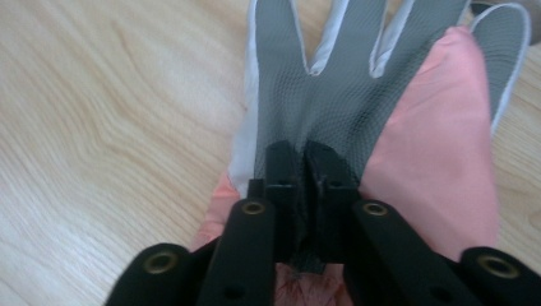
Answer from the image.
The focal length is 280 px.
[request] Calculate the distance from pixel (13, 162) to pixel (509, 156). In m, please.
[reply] 0.233 metres.
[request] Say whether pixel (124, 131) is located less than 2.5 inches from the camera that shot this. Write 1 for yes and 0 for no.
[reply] 0
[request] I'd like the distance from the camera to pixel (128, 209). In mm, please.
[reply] 118 millimetres.
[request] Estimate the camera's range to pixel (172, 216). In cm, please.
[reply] 11.8 centimetres.
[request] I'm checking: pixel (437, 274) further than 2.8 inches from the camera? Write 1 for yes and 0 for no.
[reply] 0
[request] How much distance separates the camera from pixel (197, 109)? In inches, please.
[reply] 5.3 inches.
